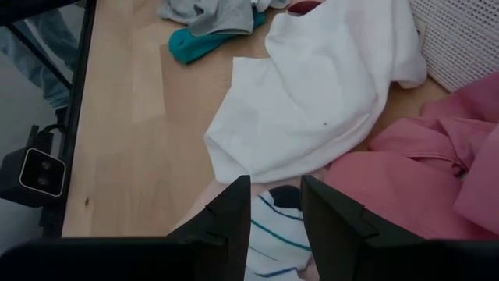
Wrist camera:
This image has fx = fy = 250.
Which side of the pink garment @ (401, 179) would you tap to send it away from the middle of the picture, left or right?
left
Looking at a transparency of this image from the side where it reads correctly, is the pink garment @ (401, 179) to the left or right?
right
